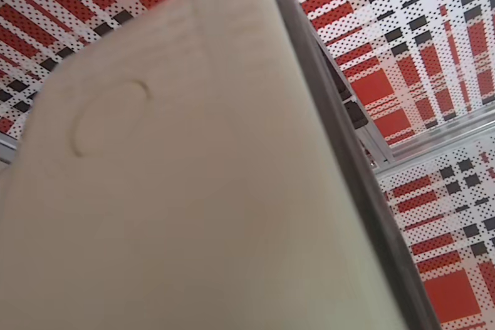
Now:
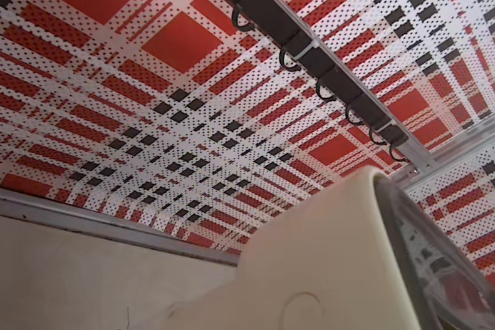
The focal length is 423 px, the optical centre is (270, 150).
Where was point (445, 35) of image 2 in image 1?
[419, 11]
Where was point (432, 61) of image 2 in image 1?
[402, 39]
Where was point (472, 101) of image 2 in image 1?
[438, 97]
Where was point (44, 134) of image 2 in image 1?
out of view
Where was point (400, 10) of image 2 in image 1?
out of view
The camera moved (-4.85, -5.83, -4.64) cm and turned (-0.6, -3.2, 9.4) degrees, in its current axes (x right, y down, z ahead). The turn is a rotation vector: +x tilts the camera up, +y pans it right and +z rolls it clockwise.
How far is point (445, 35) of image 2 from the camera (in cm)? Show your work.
In image 1: (419, 11)
Lens distortion: small, but non-square pixels can throw off triangulation
Depth ≈ 58.7 cm
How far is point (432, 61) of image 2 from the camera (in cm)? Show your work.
In image 1: (402, 39)
Lens distortion: small, but non-square pixels can throw off triangulation
Depth ≈ 62.4 cm
